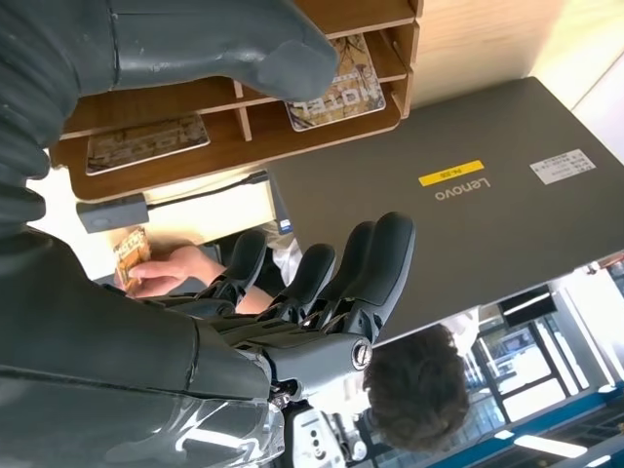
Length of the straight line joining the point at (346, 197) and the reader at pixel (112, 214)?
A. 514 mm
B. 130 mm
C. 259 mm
C. 259 mm

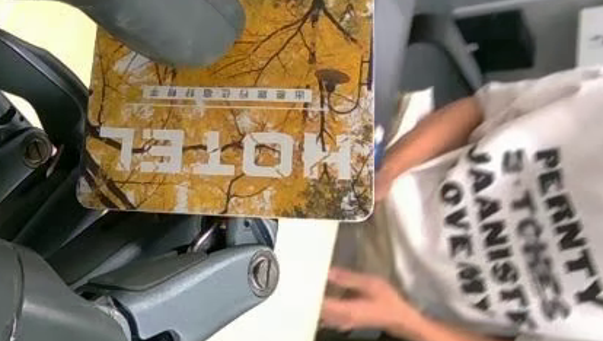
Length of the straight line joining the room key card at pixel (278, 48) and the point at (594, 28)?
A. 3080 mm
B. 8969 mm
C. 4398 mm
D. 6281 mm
A. 3080 mm

